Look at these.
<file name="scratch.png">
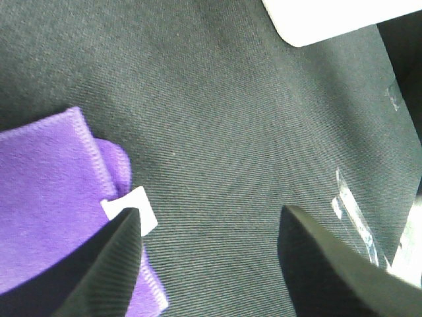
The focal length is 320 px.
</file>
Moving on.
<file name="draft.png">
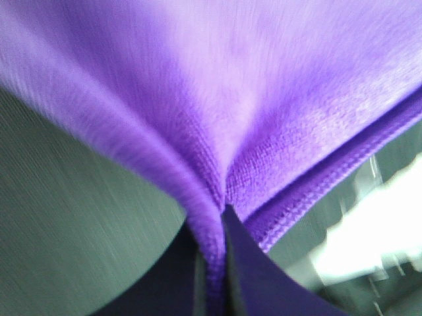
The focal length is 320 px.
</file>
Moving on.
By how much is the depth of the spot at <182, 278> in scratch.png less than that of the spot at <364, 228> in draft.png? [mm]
55 millimetres
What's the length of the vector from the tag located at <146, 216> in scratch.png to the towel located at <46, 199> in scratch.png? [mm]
63 millimetres
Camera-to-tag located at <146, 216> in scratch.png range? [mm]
213 millimetres
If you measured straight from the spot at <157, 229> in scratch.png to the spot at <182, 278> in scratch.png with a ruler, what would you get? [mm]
41 millimetres
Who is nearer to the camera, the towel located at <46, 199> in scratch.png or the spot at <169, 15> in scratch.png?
The towel located at <46, 199> in scratch.png
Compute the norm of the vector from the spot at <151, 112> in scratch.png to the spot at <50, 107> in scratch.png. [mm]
66 millimetres
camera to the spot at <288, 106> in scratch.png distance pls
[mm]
329 millimetres
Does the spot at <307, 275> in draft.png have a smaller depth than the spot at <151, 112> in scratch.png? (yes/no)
No
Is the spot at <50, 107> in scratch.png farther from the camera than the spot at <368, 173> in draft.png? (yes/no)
No
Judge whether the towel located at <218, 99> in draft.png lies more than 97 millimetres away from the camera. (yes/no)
Yes
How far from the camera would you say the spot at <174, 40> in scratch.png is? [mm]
249 millimetres
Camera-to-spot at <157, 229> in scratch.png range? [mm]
223 millimetres
